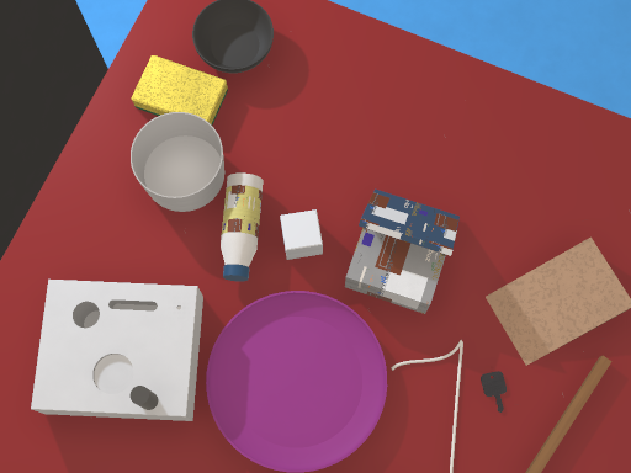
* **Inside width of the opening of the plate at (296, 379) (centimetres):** 19.9
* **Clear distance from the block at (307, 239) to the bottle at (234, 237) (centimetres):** 2.5
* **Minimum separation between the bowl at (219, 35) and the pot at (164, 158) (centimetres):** 8.0
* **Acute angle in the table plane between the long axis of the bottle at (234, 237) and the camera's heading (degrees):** 4
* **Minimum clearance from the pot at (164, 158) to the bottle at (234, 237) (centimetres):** 0.6
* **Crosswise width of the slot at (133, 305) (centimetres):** 1.1
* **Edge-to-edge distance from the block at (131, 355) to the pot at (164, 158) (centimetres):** 10.0
